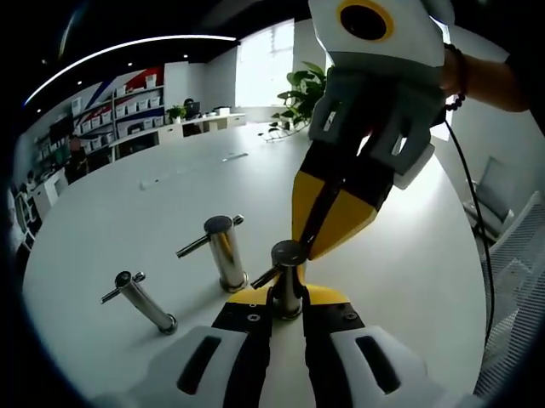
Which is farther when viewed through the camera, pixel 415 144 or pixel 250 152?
pixel 250 152

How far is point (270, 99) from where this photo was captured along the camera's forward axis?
3102mm

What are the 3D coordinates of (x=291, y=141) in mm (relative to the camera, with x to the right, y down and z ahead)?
(30, -245, 640)

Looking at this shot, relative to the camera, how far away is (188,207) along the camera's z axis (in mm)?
243

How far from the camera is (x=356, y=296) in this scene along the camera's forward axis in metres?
0.13

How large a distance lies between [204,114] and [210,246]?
12.493 feet

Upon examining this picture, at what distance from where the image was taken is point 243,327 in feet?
0.21

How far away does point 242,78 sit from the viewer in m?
3.32

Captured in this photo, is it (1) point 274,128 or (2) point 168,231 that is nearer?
(2) point 168,231

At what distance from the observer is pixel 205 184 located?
0.31m

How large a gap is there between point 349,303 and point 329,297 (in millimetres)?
13

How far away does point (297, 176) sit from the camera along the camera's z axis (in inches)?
4.21

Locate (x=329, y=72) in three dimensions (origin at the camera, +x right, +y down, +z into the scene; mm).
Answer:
(33, -96, 99)

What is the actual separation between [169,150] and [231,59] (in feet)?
14.59

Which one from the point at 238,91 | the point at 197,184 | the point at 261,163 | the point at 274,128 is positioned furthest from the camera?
the point at 238,91

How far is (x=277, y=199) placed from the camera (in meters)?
0.27

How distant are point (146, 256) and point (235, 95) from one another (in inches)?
179.15

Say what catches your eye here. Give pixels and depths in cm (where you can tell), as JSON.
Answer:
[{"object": "thin cotter pin", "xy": [262, 277]}, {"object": "white tabletop", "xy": [409, 256], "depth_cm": 16.8}]
